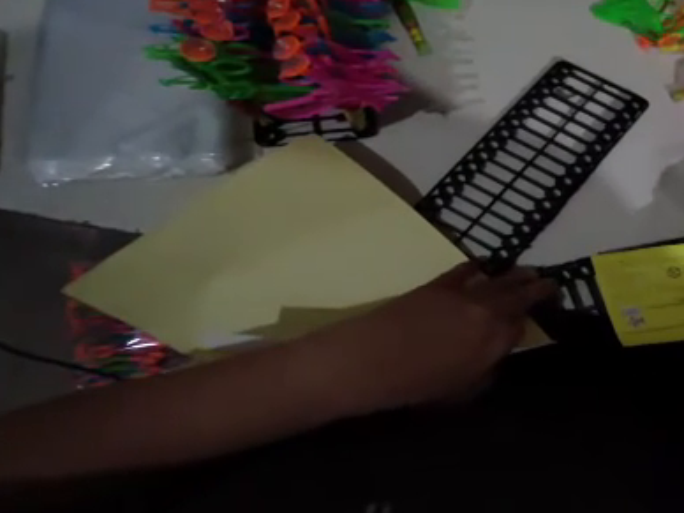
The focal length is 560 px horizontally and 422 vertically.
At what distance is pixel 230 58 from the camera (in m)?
0.30

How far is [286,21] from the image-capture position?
0.892ft

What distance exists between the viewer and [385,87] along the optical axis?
30.2cm

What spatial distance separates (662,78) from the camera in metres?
0.35

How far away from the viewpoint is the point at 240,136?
0.40 metres

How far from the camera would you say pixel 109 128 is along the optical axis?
405 millimetres

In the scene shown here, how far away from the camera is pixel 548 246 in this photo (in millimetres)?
365

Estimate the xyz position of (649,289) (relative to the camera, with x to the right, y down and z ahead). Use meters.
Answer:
(0.196, 0.032, 0.334)

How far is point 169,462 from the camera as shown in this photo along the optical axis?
0.26m

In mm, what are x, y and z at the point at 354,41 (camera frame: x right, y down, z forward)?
(6, -162, 306)

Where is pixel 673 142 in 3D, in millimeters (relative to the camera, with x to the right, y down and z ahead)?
(239, -105, 351)

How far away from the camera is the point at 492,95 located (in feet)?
1.25
